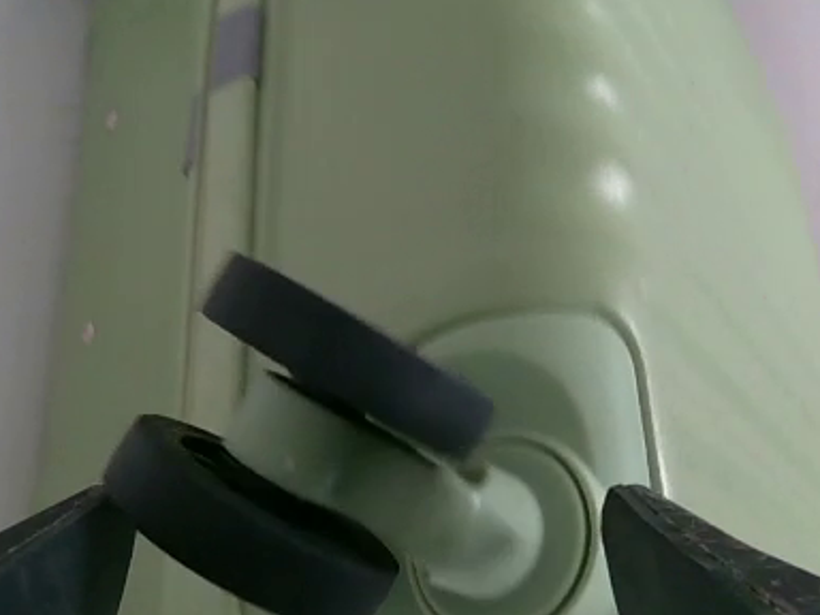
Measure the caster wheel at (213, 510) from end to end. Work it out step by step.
Real size ≈ 4.7 cm
Edges: (115, 450), (376, 609)
Size in the image = √((376 - 115)² + (609 - 450)²) = 306 px
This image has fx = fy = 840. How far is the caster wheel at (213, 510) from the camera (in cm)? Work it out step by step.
Distance from the camera = focal length · real size / size in the image = 840 · 4.7 / 306 = 12.9 cm
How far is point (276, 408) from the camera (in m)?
0.134
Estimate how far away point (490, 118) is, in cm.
20.3
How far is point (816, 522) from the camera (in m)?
0.314
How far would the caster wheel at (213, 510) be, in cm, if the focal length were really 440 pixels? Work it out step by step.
Distance from the camera = focal length · real size / size in the image = 440 · 4.7 / 306 = 6.8 cm
